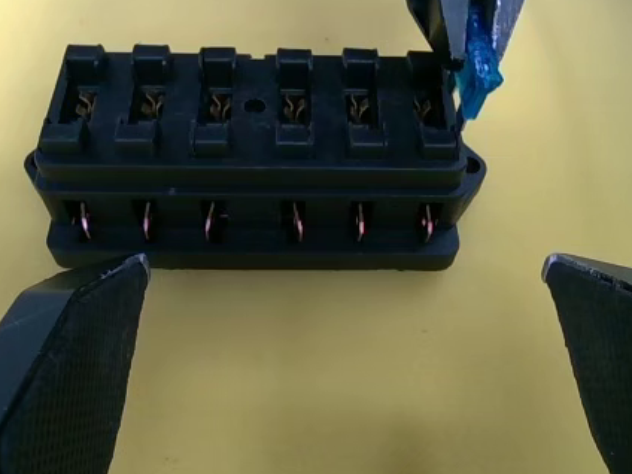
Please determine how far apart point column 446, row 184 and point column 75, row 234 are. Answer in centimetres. roughly 8.3 cm
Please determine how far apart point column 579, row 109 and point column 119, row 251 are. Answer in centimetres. roughly 14.0 cm
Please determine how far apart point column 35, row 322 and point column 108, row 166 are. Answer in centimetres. roughly 5.9 cm
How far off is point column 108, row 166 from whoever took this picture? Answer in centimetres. 11.9 cm from the camera.
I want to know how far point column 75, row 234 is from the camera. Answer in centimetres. Approximately 13.0 cm.
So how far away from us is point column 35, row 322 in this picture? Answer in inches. Somewhere near 2.6 in.
